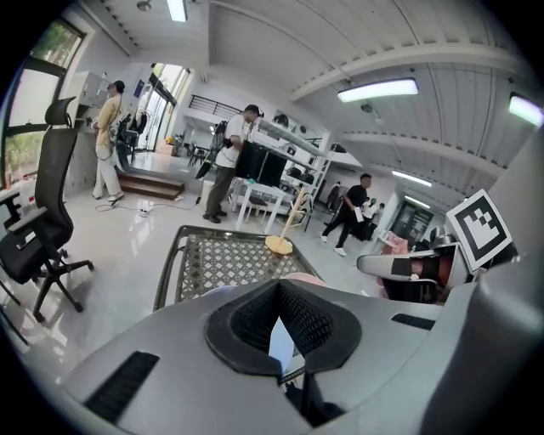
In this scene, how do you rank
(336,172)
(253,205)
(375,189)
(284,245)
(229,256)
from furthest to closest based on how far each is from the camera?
(336,172) > (375,189) > (253,205) > (284,245) > (229,256)

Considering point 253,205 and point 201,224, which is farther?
point 253,205

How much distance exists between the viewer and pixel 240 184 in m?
2.390

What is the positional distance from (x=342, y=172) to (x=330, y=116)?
4.019 meters

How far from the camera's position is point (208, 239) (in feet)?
1.748

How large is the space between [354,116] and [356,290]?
11.132 ft

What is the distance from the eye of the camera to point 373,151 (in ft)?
10.318

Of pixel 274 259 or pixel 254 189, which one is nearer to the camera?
pixel 274 259

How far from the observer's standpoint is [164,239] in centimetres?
114.0

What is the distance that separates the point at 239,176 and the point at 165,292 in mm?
1471

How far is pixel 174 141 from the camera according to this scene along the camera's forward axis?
4.682m

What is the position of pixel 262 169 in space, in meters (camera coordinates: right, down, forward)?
(-0.194, -0.664, 1.750)

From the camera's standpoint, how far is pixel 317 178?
10.801ft

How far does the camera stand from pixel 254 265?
20.00 inches

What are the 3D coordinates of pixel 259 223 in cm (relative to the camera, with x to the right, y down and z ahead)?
(-30.6, 14.1, 239.6)

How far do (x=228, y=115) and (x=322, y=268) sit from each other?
314.31 inches

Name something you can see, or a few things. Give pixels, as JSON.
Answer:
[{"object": "blue plate", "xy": [280, 344]}]

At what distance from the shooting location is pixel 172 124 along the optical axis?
13.839 feet
